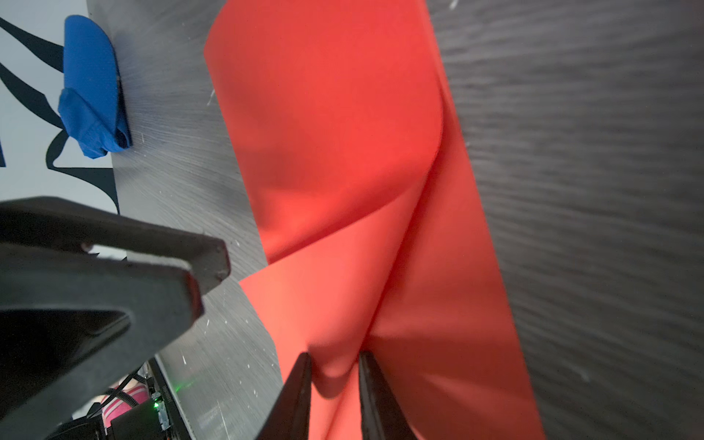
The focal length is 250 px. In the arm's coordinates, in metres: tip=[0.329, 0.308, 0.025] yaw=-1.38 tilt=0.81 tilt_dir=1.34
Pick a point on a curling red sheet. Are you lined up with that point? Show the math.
Curling red sheet: at (380, 277)
Going straight down, the gripper lands at: (335, 363)
Error right in the picture ~ 0.019 m
Error up in the picture ~ 0.037 m
Picture right, in the arm's axes = (cos(yaw), sin(yaw)) = (cos(-1.38), sin(-1.38)) = (0.190, -0.982)
Picture up, in the arm's axes = (-sin(yaw), cos(yaw)) = (0.982, 0.190)
Move = error right * picture right + error up * picture up = 0.019 * (0.190, -0.982) + 0.037 * (0.982, 0.190) = (0.040, -0.012) m
Goal = tip + move = (0.329, 0.308) + (0.040, -0.012) = (0.369, 0.296) m
Distance to move = sqrt(0.040**2 + (-0.012)**2) = 0.042 m
Lined up (within 0.02 m)? 0.042 >= 0.02, so no
